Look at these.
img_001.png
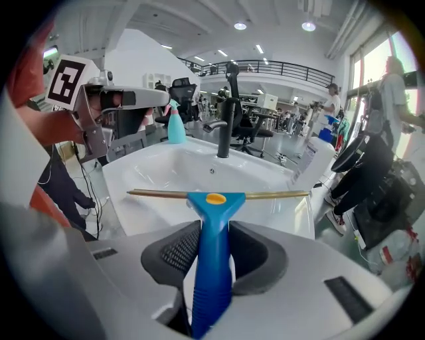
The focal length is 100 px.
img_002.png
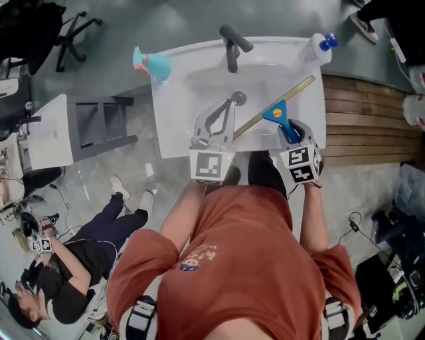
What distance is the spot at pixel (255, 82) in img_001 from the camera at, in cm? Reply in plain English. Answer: The depth at the spot at pixel (255, 82) in img_001 is 425.9 cm.
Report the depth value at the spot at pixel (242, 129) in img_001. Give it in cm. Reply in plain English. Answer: The camera sees the spot at pixel (242, 129) in img_001 at a depth of 112.5 cm.
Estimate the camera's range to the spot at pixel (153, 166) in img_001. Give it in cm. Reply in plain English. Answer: The spot at pixel (153, 166) in img_001 appears at a camera distance of 36.3 cm.
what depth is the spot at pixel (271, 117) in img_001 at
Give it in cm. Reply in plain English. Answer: The spot at pixel (271, 117) in img_001 is at a depth of 89.1 cm.
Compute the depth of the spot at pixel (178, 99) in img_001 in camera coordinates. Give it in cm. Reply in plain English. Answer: The depth of the spot at pixel (178, 99) in img_001 is 162.2 cm.
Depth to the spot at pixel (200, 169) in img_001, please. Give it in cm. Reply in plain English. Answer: The spot at pixel (200, 169) in img_001 lies at roughly 38.9 cm from the camera.
